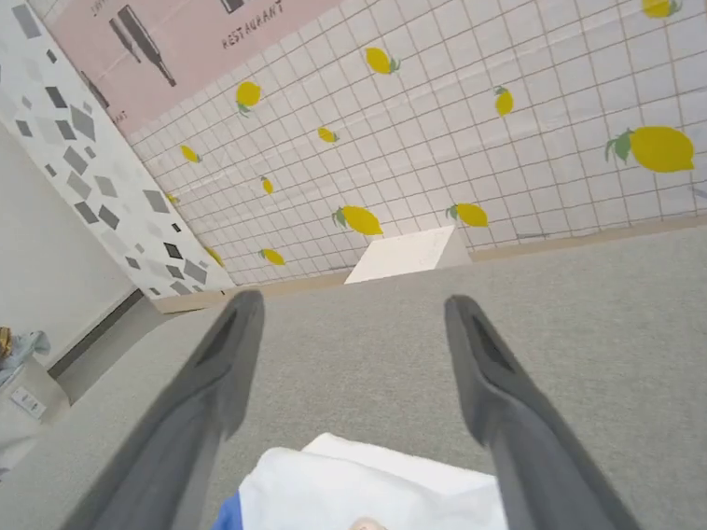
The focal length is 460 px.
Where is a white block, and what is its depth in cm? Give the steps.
Pixel: (427, 249)
Edge pixels: (358, 261), (463, 244)
Apparent size = √((463 − 358)² + (261 − 244)²) = 106 px
True size ≈ 23.7 cm
Depth = focal length × true size ÷ apparent size = 460 × 23.7 ÷ 106 = 102.8 cm
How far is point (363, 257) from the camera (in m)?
1.07
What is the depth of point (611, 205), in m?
0.80
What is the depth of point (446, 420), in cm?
27.8
